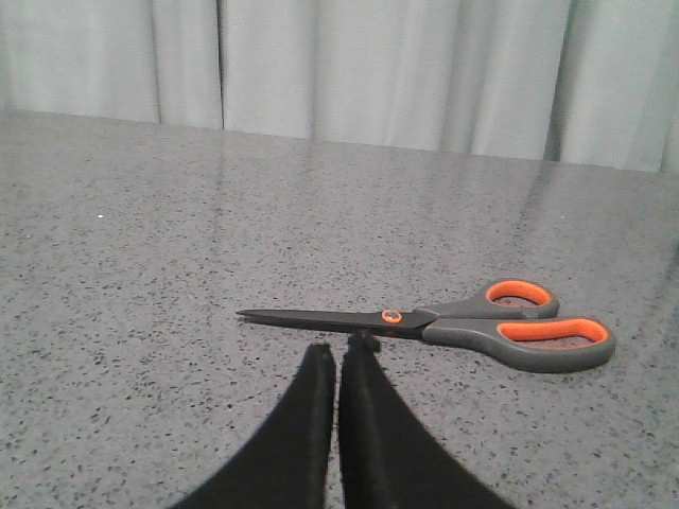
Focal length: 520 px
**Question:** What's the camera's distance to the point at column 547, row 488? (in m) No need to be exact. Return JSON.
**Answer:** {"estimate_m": 0.20}

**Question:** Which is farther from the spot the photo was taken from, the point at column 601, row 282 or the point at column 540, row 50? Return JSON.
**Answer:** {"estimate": "point at column 540, row 50"}

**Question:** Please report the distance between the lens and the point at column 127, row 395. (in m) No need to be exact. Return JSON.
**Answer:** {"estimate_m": 0.22}

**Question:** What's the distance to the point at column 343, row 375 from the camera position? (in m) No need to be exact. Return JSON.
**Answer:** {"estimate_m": 0.10}

